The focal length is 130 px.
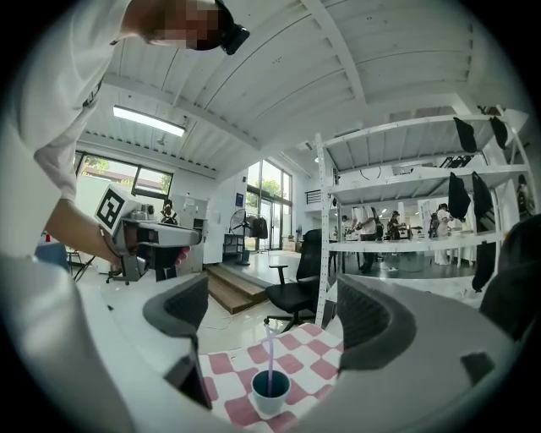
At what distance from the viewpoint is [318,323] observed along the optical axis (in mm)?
743

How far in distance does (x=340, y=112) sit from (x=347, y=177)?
4.670m

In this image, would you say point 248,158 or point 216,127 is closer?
point 216,127

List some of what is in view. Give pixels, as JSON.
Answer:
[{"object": "dark cup", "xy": [270, 392]}]

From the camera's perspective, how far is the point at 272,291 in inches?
47.80

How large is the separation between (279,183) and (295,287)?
5092 mm

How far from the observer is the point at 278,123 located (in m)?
1.847

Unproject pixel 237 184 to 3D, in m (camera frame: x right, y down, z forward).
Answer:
(-1.128, -1.004, 4.144)

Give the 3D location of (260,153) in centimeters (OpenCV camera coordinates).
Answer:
(-19.5, -120.9, 236.8)

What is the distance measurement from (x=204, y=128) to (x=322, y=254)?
101.57 inches

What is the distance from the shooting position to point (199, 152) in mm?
2568

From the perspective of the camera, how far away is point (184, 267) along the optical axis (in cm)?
243.3

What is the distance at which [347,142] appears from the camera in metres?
0.865

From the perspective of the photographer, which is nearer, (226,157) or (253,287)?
(253,287)

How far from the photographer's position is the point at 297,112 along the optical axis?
160.3cm

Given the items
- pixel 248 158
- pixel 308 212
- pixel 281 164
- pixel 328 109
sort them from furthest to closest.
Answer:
pixel 308 212 > pixel 281 164 > pixel 248 158 > pixel 328 109

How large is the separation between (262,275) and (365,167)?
231.0 cm

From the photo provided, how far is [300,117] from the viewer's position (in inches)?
65.94
